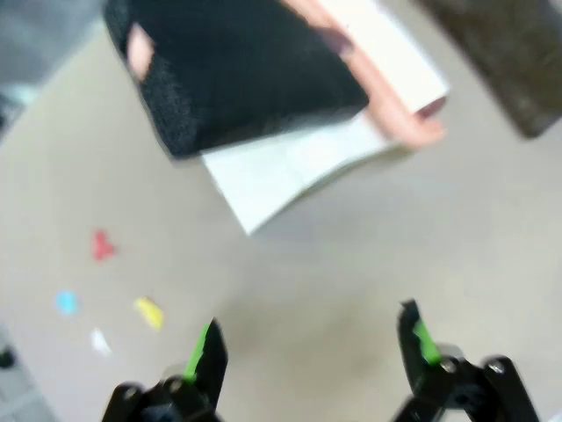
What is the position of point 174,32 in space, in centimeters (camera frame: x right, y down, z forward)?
(-3.0, -5.2, 7.7)

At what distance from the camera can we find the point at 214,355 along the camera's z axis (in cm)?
11.3

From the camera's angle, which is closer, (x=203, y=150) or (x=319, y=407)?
(x=203, y=150)

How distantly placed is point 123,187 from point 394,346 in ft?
0.790

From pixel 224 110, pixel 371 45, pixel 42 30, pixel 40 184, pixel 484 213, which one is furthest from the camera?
pixel 42 30

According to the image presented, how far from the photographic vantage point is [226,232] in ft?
0.732

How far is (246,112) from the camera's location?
0.268 feet

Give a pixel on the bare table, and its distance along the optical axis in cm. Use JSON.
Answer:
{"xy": [334, 264], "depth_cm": 21.3}

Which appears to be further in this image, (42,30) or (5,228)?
(42,30)

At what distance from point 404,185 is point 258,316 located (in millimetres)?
137

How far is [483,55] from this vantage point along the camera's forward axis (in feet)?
0.632

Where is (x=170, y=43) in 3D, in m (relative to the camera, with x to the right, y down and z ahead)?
(-0.030, -0.047, 0.075)

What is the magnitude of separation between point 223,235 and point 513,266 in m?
0.220

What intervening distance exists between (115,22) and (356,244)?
187mm

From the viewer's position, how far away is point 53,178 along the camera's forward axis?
9.73 inches

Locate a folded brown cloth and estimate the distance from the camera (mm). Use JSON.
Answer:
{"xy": [517, 61], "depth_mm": 186}

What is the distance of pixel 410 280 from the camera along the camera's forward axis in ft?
0.676

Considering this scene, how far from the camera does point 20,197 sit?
0.254m

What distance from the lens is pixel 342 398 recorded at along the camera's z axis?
0.210 meters
